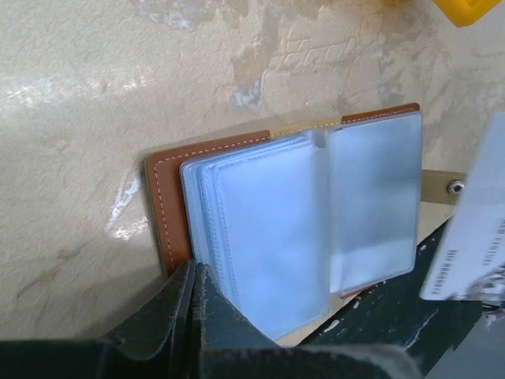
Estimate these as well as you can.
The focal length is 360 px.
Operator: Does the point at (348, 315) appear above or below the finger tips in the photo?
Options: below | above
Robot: below
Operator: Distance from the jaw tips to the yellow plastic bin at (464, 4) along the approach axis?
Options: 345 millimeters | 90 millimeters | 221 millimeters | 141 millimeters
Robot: 141 millimeters
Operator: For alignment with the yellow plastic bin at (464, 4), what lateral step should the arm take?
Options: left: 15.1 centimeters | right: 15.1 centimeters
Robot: right: 15.1 centimeters
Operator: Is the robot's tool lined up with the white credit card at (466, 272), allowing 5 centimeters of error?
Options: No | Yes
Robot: No
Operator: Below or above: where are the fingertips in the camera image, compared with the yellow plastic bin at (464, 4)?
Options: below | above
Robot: below
